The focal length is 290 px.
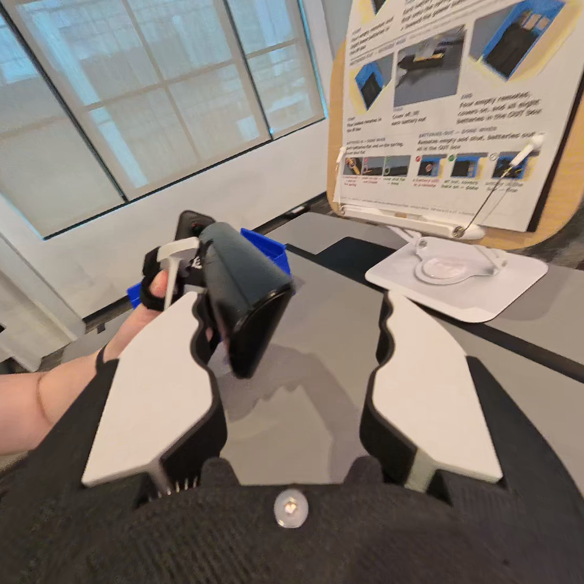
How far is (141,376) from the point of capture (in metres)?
0.08

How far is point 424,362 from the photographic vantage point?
8.5cm

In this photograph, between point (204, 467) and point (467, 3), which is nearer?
point (204, 467)

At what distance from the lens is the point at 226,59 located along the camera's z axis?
8.899ft

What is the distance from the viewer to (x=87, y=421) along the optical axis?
0.07m

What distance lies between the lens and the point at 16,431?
358mm

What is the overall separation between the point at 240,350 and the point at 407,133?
1.180 ft

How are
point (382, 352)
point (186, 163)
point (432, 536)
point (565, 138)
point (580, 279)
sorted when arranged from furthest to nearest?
point (186, 163) → point (580, 279) → point (565, 138) → point (382, 352) → point (432, 536)

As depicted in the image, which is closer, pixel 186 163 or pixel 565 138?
pixel 565 138

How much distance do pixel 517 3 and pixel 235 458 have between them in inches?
19.57

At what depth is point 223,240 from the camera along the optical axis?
0.640 feet

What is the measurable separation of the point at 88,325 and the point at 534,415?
10.336 ft

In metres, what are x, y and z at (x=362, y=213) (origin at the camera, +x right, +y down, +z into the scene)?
(0.100, -0.109, 0.415)

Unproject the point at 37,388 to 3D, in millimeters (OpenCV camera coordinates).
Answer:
(-335, 129, 384)

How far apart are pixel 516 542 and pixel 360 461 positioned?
0.090ft

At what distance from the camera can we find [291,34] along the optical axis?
9.571 ft

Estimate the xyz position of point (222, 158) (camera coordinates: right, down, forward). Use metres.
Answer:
(-0.677, -1.288, 2.933)

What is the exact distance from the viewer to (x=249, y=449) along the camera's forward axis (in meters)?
0.33

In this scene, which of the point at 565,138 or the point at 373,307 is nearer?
the point at 565,138

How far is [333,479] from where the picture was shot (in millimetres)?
275

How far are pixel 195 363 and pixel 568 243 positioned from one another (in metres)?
2.04

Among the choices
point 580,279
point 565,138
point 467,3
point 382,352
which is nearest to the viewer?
point 382,352

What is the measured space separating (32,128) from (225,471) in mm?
3127
